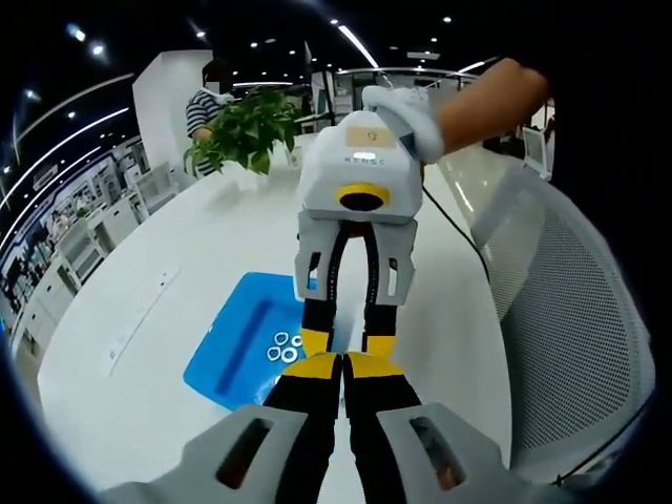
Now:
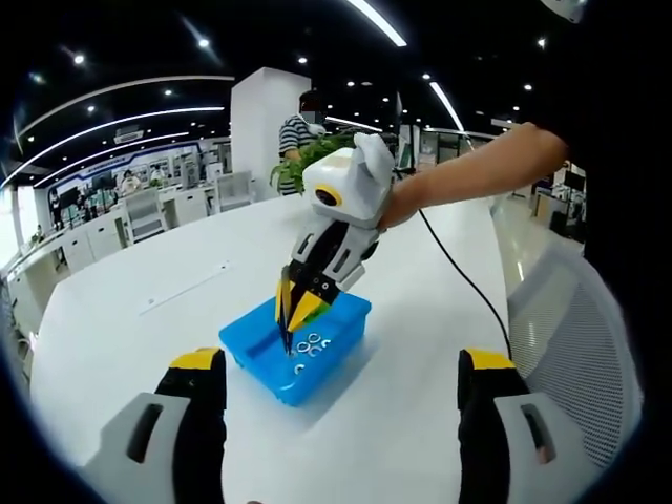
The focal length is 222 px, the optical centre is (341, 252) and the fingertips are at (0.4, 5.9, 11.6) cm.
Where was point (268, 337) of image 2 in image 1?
[234, 355]
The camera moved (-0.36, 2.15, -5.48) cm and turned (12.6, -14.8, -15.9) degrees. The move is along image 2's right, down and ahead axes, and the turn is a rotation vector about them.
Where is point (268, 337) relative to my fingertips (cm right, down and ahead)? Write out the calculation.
Same point in image 1: (234, 355)
Lens distortion: significant, but it mostly cancels in the depth
Without the rotation = (234, 355) rotated by (-12.6, 14.8, 15.9) degrees = (260, 378)
Shift in y = 378 − 337 = 41 px
Pixels from centre = 378 − 252 = 126 px
Depth = (focal length × move down − pixels from centre × move ahead) ÷ shift = (222 × 2.15 − 126 × (-5.48)) ÷ 41 = (477.3 − (-690.48)) ÷ 41 = 1167.78 ÷ 41 = 28.5 cm
Right of the camera ≈ -10.2 cm
Down from the camera ≈ 11.9 cm
Offset = (right, down, depth) − fingertips = (-10.2, 11.9, 28.5) − (0.4, 5.9, 11.6) = (-10.6, 6.0, 16.9) cm
Is that point where the fingertips would close? no
